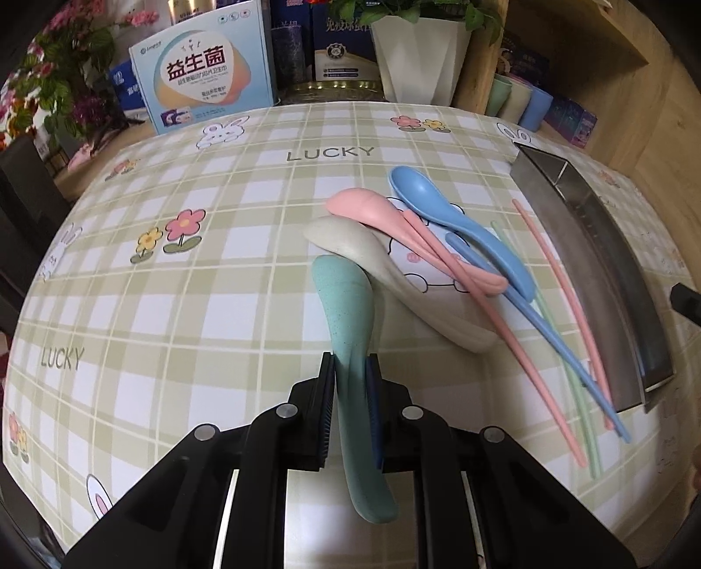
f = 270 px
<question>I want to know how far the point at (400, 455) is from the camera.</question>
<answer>Roughly 65 millimeters.</answer>
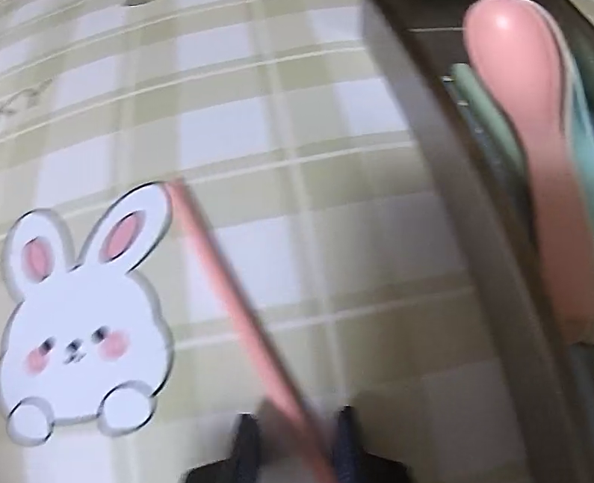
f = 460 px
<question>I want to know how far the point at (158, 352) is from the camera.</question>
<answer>Roughly 136 millimeters.</answer>
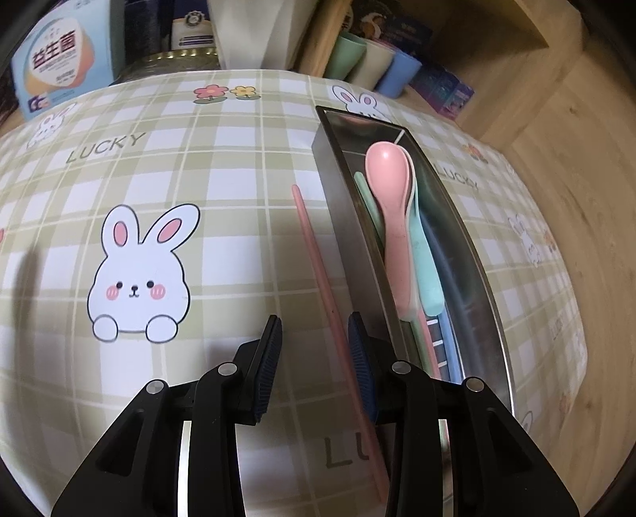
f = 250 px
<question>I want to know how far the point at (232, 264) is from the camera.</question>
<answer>Roughly 137 millimeters.</answer>
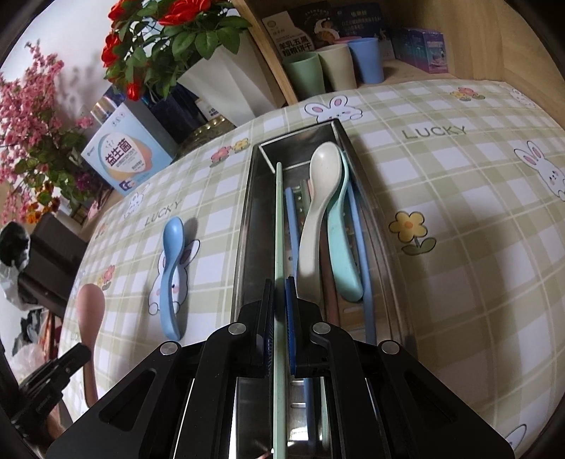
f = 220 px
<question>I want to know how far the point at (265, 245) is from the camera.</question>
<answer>Roughly 166 millimeters.</answer>
